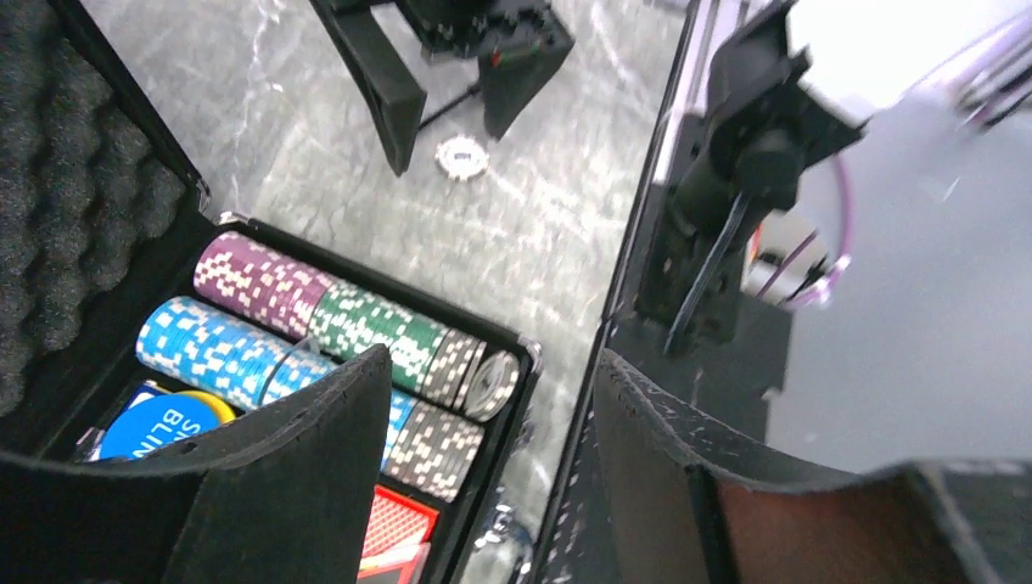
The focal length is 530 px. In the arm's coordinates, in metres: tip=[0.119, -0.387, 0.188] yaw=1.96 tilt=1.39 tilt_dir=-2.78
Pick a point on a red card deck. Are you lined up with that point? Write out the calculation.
Red card deck: pixel (396, 531)
Where the gripper would land if it went straight down: (455, 450)
Offset right in the picture ≈ -0.025 m
Offset up in the picture ≈ -0.035 m
Picture right, in the arm's axes = (cos(yaw), sin(yaw)) = (cos(1.96), sin(1.96)) = (-0.379, 0.925)
Picture up, in the arm's axes = (-sin(yaw), cos(yaw)) = (-0.925, -0.379)
Move = offset right · picture right + offset up · picture up = -0.025 · (-0.379, 0.925) + (-0.035) · (-0.925, -0.379) = (0.042, -0.010) m
Goal = tip + move = (0.119, -0.387) + (0.042, -0.010) = (0.161, -0.397) m
Distance to move = √(0.042² + (-0.010)²) = 0.043 m
Lined up (within 0.02 m)? 0.043 ≥ 0.02, so no
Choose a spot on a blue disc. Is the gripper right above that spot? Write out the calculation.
Blue disc: pixel (160, 426)
Where the gripper would land if it went straight down: (455, 450)
Offset right in the picture ≈ -0.138 m
Offset up in the picture ≈ 0.005 m
Picture right, in the arm's axes = (cos(yaw), sin(yaw)) = (cos(1.96), sin(1.96)) = (-0.379, 0.925)
Picture up, in the arm's axes = (-sin(yaw), cos(yaw)) = (-0.925, -0.379)
Move = offset right · picture right + offset up · picture up = -0.138 · (-0.379, 0.925) + 0.005 · (-0.925, -0.379) = (0.048, -0.130) m
Goal = tip + move = (0.119, -0.387) + (0.048, -0.130) = (0.167, -0.517) m
Distance to move = √(0.048² + (-0.130)²) = 0.139 m
Lined up (within 0.02 m)? 0.139 ≥ 0.02, so no
